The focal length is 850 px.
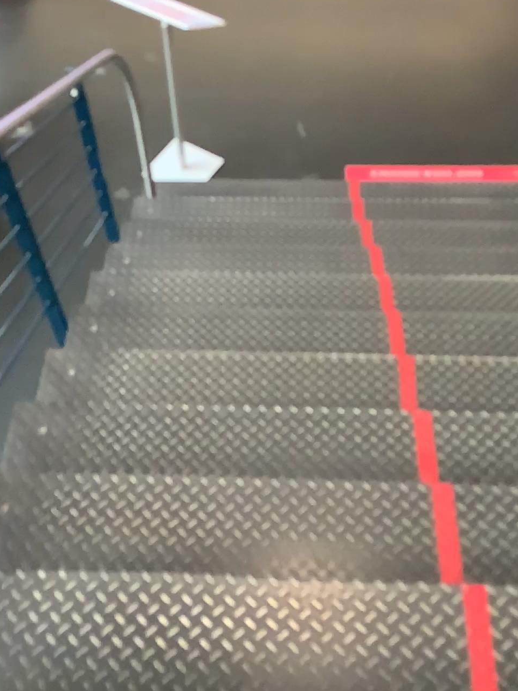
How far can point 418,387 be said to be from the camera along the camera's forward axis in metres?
2.61

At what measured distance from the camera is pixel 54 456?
89.8 inches

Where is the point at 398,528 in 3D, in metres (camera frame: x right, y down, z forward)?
(0.32, 0.42, 1.99)

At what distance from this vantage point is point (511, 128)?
499cm

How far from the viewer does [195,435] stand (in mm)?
2345

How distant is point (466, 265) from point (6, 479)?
204 centimetres

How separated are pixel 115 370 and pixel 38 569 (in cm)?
91

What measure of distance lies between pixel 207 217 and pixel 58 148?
114 cm

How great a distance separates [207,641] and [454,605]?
0.50m

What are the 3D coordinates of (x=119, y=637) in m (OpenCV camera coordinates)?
(-0.27, 0.57, 1.68)

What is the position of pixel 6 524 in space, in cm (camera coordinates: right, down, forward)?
(-60, 42, 200)

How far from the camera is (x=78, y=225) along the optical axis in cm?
419

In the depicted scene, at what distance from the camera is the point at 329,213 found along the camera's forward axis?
400 cm

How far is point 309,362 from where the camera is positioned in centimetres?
267

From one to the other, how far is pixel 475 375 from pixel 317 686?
4.19 ft

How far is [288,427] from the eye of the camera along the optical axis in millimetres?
2370

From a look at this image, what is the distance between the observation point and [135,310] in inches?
121

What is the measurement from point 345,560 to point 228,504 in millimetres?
327
